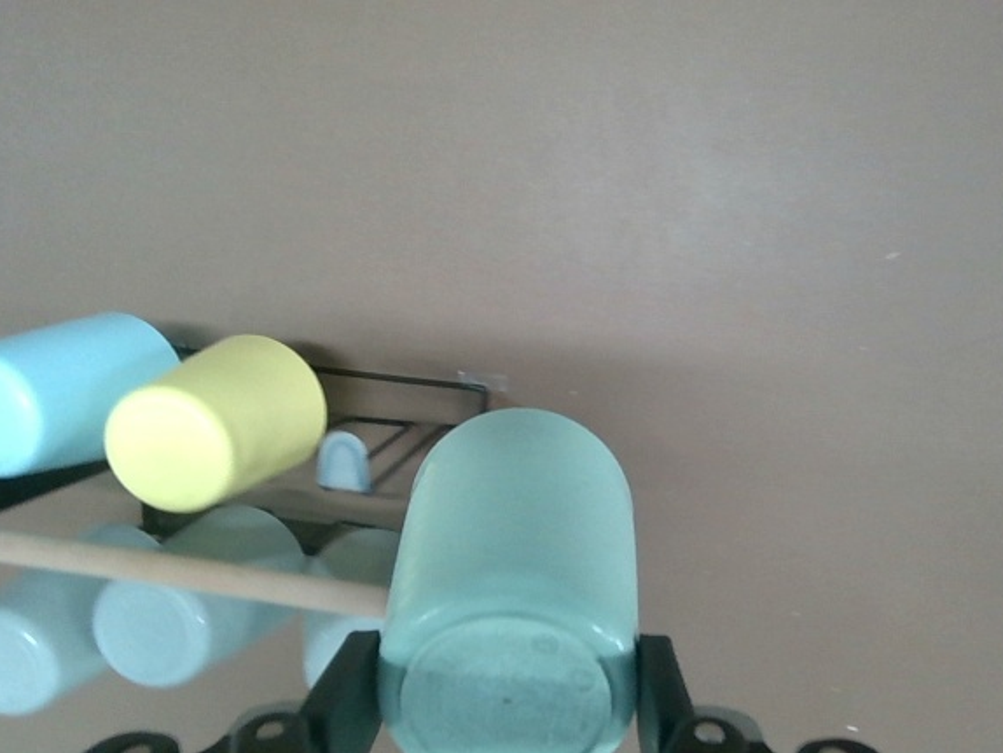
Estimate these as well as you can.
Question: Tell me if the yellow tumbler at (233, 418) would slide into a 9.8 cm opening without touching the sides. Return a boolean.
Answer: True

Question: What's nearer the camera in this picture, the cup at (62, 374) or the pale mint green plastic tumbler at (509, 633)?
Answer: The pale mint green plastic tumbler.

Question: How long do you think the yellow tumbler at (233, 418) is?
Answer: Around 10.1 cm.

Question: Can you tell how far the yellow tumbler at (233, 418) is from the camera?
Answer: Around 29.6 cm.

